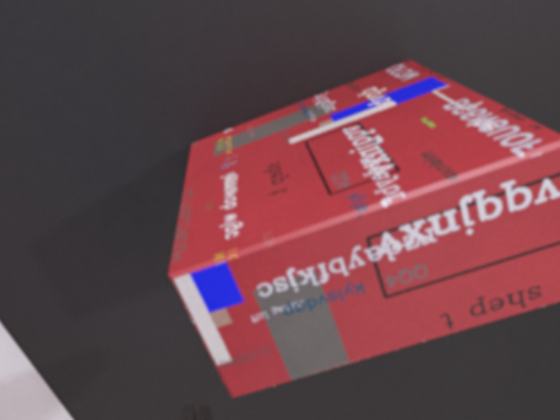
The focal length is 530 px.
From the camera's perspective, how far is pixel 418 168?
10.1 centimetres

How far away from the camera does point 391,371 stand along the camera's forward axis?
8.67 inches

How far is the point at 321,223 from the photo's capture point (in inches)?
3.76

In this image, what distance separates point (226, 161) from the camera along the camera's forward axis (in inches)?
5.63

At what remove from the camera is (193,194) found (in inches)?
5.10

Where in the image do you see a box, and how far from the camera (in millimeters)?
(369, 226), 96 millimeters

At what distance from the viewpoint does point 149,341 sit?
0.667 feet

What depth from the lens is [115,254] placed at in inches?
7.32

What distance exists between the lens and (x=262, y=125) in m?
0.161
